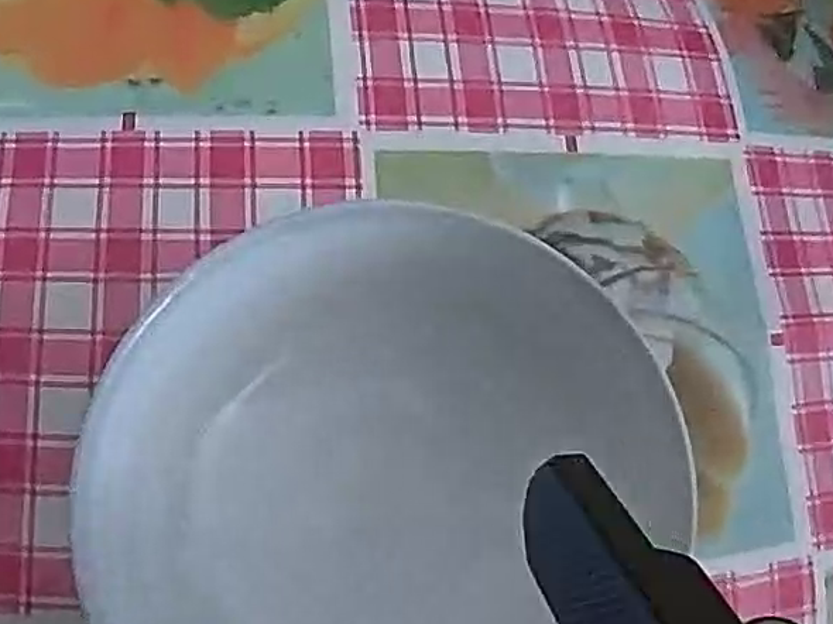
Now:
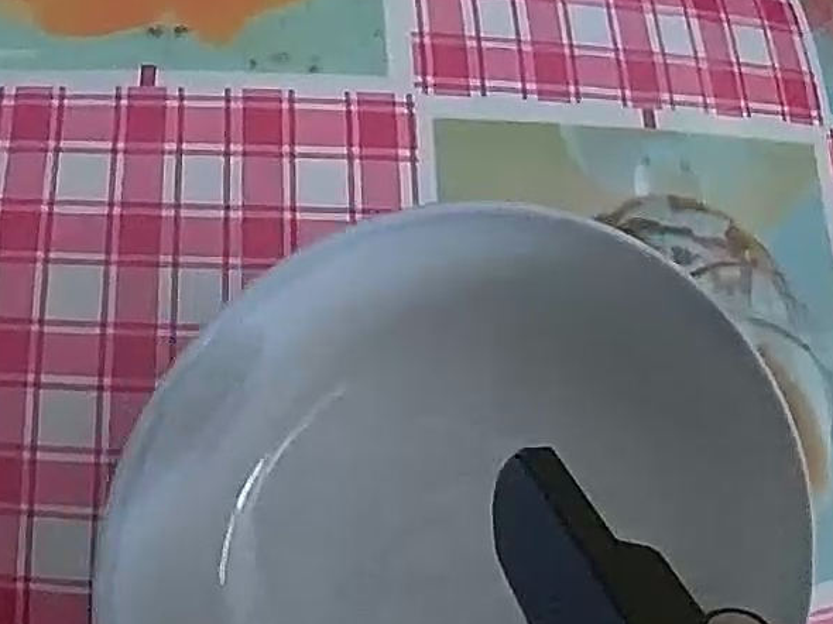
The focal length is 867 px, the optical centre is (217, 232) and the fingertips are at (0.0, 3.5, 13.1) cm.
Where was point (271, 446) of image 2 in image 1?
[215, 424]
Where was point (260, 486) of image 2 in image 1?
[221, 454]
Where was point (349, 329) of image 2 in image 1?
[274, 316]
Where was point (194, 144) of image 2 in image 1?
[168, 179]
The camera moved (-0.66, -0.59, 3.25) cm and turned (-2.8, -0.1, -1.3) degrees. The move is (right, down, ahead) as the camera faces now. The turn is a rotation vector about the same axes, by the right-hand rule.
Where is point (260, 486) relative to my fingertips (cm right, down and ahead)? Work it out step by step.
In image 1: (221, 454)
Lens distortion: small
Without the rotation = (221, 454) rotated by (2.8, 0.1, 1.3) degrees = (218, 409)
Parallax in y = 409 - 486 = -77 px
Pixels from centre = 409 - 232 = 177 px
Depth = (focal length × move down - pixels from centre × move ahead) / parallax = (867 × (-0.59) - 177 × 3.25) / (-77) = (-511.53 - 575.25) / (-77) = -1086.78 / (-77) = 14.1 cm
Right of the camera = (x - centre x) × depth / focal length = (260 - 217) × 14.1 / 867 = 0.7 cm
Down from the camera = (y - centre y) × depth / focal length = (486 - 232) × 14.1 / 867 = 4.1 cm
From the fingertips = (right, down, depth) - fingertips = (0.7, 4.1, 14.1) - (0.0, 3.5, 13.1) = (0.7, 0.6, 1.0) cm
Would the fingertips close on that exact spot? maybe
